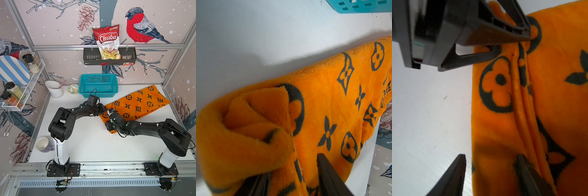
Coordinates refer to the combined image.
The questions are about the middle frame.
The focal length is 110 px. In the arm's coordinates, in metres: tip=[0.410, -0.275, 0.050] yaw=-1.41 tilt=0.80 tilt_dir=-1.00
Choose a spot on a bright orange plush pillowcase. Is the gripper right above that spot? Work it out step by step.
Bright orange plush pillowcase: at (334, 101)
Spot straight below the gripper: (274, 141)
Error right in the image ≈ 0.095 m
Error up in the image ≈ 0.029 m
Image right, in the arm's axes = (cos(yaw), sin(yaw)) = (cos(-1.41), sin(-1.41)) = (0.160, -0.987)
Image up, in the arm's axes = (-sin(yaw), cos(yaw)) = (0.987, 0.160)
Move = error right × image right + error up × image up = 0.095 × (0.160, -0.987) + 0.029 × (0.987, 0.160) = (0.044, -0.089) m
Target = tip + move = (0.410, -0.275) + (0.044, -0.089) = (0.454, -0.364) m
Length of the move = √(0.044² + (-0.089)²) = 0.099 m
Lined up (within 0.02 m)? 0.099 ≥ 0.02, so no
